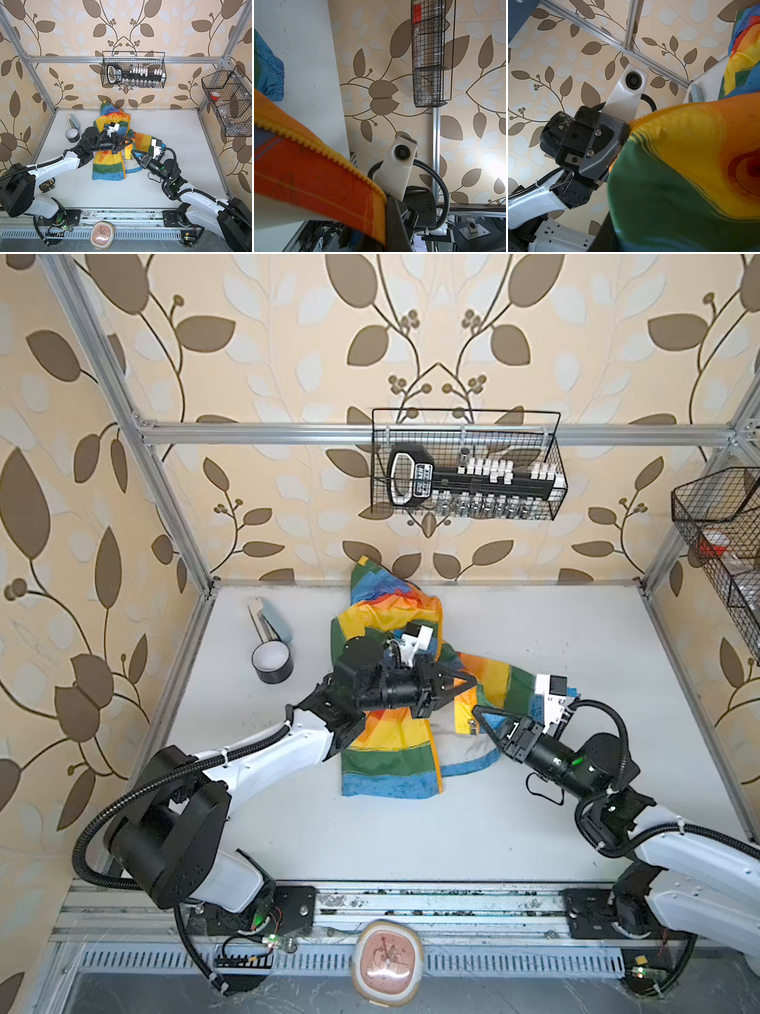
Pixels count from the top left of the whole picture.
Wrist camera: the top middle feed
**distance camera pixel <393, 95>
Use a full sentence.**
Pixel <393, 95> appears at a camera distance of 63.5cm.

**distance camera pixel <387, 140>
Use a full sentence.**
Pixel <387, 140> appears at a camera distance of 69.7cm.

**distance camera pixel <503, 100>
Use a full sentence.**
Pixel <503, 100> appears at a camera distance of 55.8cm.

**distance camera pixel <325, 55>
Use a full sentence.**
Pixel <325, 55> appears at a camera distance of 49.6cm.

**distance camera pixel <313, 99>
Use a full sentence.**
Pixel <313, 99> appears at a camera distance of 42.8cm.

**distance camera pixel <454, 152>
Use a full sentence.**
Pixel <454, 152> appears at a camera distance of 64.4cm.

